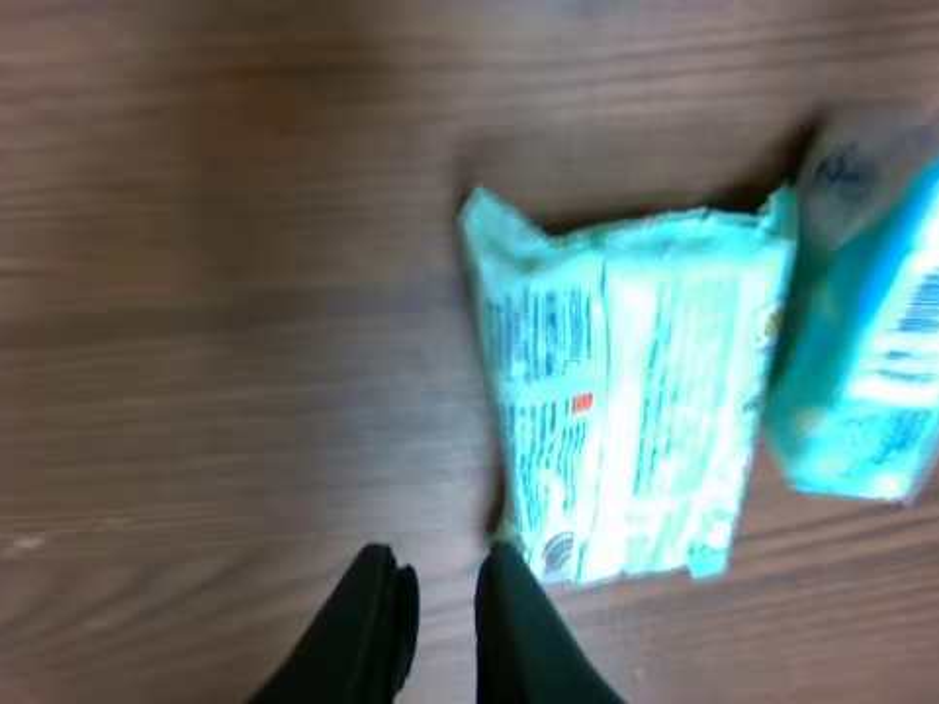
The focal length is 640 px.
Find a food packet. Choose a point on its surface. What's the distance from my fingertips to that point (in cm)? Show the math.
Where the fingertips would meet: at (416, 578), depth ≈ 9.5 cm
Food packet: at (626, 306), depth ≈ 14.1 cm
Forward = object depth - fingertip depth = 14.1 - 9.5 = 4.6 cm
Right of the fingertips ≈ 4.6 cm
Down from the fingertips ≈ -4.4 cm
Total distance = √(forward² + right² + down²) = √(4.6² + 4.6² + (-4.4)²) = 7.9 cm
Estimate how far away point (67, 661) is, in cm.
23.3
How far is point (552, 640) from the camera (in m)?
0.065
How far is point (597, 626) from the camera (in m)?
0.230
